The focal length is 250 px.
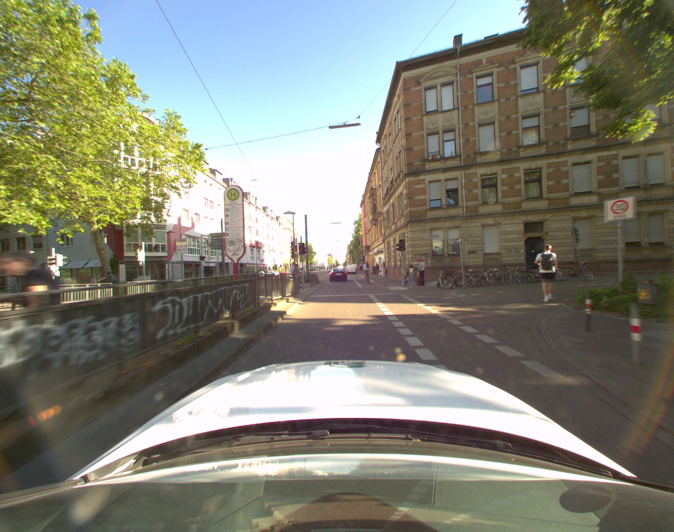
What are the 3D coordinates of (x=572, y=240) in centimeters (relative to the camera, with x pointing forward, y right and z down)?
(1696, 1554, -163)

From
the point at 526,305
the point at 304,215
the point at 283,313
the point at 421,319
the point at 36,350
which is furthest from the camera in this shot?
the point at 304,215

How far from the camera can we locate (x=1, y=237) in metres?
29.5

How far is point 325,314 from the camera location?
7.67 metres

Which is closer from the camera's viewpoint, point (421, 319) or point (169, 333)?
point (169, 333)

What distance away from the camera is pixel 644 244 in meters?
16.0

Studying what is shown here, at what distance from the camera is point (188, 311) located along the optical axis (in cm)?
403

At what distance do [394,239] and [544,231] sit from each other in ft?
40.7

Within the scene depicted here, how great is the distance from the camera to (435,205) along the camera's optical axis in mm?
19626

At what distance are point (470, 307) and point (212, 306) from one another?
7.37 m

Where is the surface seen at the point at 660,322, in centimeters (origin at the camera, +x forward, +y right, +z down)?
(539, 680, 123)

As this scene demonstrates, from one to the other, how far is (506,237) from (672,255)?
9.04m

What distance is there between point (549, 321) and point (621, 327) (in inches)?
45.9

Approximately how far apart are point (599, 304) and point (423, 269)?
9.83 metres

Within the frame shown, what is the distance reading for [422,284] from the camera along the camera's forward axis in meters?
16.4

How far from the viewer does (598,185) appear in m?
16.5

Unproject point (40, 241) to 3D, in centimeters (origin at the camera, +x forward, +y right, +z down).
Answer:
(2804, -3347, -252)

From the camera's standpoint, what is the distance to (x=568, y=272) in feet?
48.0

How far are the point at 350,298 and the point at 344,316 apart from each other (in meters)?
3.86

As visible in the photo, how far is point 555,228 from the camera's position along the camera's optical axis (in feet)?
56.3

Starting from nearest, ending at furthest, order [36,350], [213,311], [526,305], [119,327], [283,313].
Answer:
[36,350], [119,327], [213,311], [283,313], [526,305]

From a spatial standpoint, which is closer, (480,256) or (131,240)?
(480,256)

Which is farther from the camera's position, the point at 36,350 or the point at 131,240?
the point at 131,240
